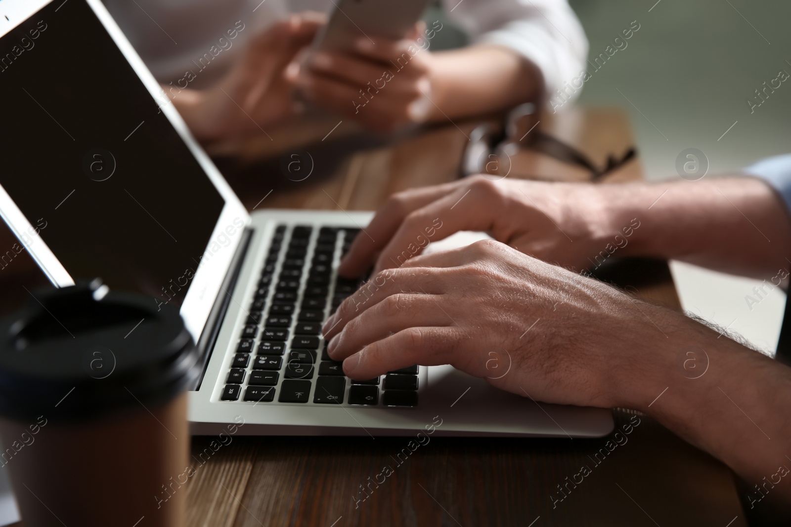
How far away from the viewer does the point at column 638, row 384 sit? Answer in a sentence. Along the camera's viewing axis, the point at column 638, row 384 is 468 mm out.
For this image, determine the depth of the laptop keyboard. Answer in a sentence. From the lens, the laptop keyboard is about 528 mm away.
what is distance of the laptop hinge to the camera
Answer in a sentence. Along the camera's viewing axis, the laptop hinge is 551 mm out.
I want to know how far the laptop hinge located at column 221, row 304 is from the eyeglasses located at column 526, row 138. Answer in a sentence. A straight line from the laptop hinge located at column 221, row 304 to the eyeglasses located at column 526, row 138 would be 382 mm long.
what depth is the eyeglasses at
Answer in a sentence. In this image, the depth of the eyeglasses is roughly 815 mm.
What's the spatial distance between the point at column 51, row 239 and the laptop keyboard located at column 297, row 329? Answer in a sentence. A straight line from the point at column 51, row 239 to the laptop keyboard located at column 297, row 329 would be 152 mm long.
